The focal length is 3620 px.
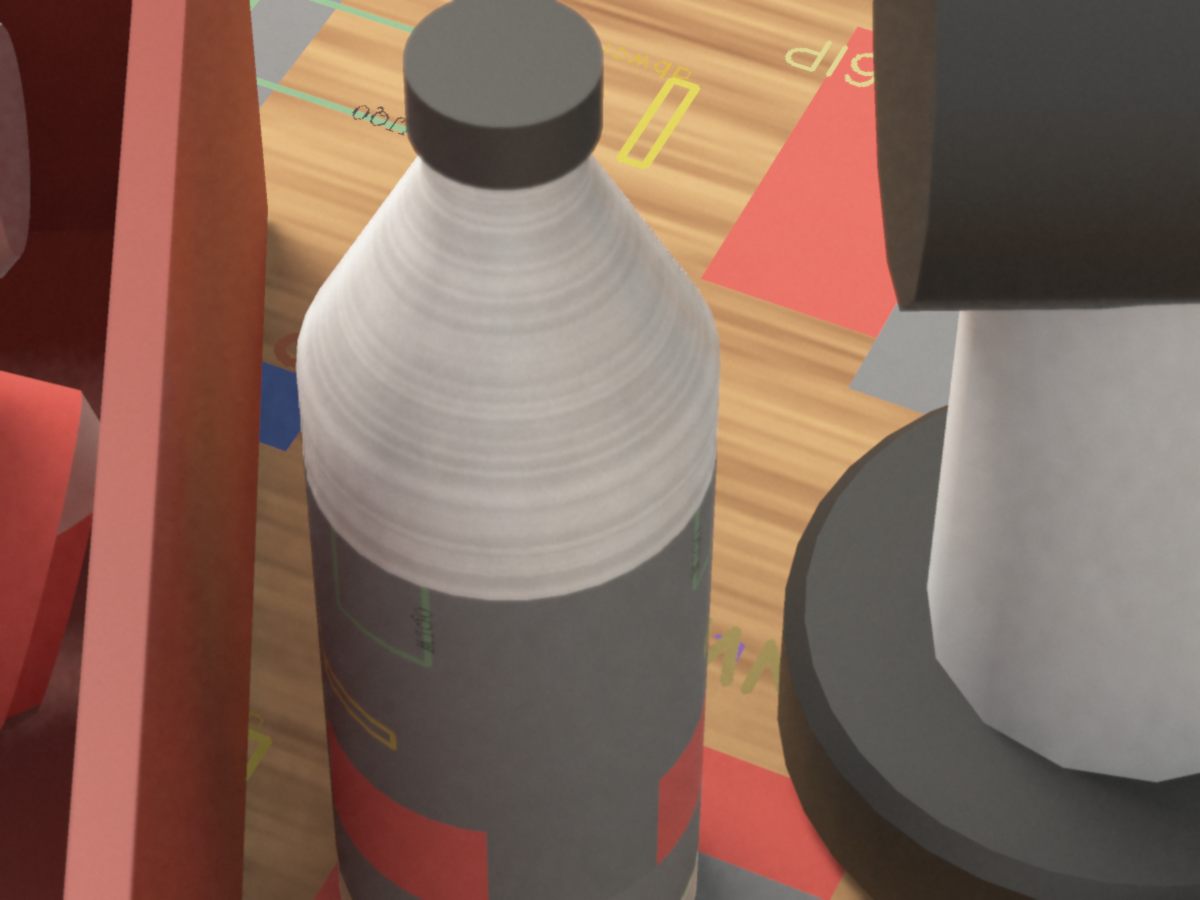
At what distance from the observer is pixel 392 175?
0.827m

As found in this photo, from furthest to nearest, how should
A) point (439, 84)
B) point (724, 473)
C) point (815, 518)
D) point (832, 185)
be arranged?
point (832, 185)
point (724, 473)
point (815, 518)
point (439, 84)

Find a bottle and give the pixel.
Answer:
[511,495]

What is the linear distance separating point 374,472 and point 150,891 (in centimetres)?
8.5

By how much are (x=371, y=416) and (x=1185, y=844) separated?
7.44 inches

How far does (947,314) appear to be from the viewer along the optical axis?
0.800 metres

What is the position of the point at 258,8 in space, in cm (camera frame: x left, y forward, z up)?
(8.2, 86.5, 10.6)

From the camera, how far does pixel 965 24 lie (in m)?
0.529

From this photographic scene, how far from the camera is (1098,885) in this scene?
658mm

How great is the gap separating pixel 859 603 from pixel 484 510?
153 millimetres

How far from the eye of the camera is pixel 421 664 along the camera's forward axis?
59.9cm

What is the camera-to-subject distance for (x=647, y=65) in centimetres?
85.2

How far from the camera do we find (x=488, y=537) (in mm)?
570

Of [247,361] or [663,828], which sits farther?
[247,361]

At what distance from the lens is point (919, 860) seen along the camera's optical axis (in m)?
0.671

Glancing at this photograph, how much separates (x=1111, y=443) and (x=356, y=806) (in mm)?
151

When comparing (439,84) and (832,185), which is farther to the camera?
(832,185)

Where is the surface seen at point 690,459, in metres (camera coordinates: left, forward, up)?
(-0.015, 0.581, -0.002)
